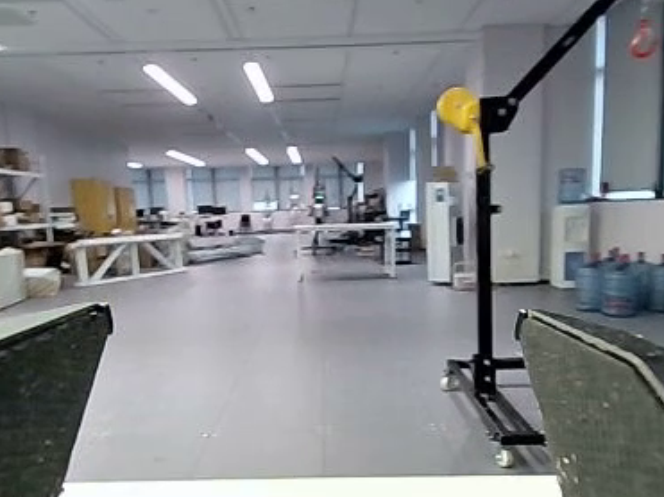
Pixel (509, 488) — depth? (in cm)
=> The depth is 42.0 cm.
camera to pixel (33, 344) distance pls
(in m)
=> Its depth is about 0.072 m.
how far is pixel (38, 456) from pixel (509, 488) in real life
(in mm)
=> Around 422 mm, point to point.
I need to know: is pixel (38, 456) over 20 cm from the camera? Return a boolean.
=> false
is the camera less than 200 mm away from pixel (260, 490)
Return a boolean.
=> false
